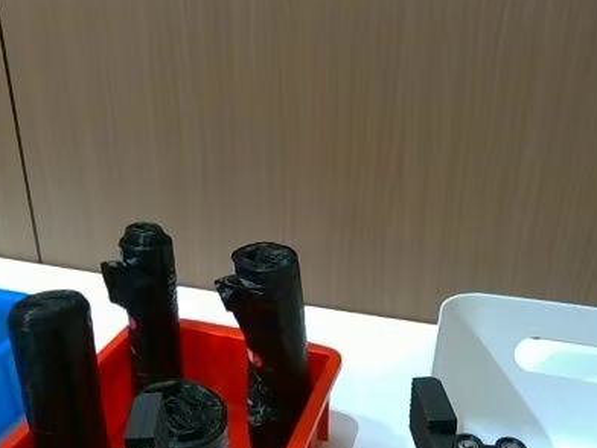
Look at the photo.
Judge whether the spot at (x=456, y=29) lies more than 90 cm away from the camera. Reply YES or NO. NO
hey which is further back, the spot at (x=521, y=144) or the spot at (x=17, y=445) The spot at (x=521, y=144)
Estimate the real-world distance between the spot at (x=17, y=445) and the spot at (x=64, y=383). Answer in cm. 6.4 cm
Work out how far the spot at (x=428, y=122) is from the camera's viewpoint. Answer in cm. 56.1 cm
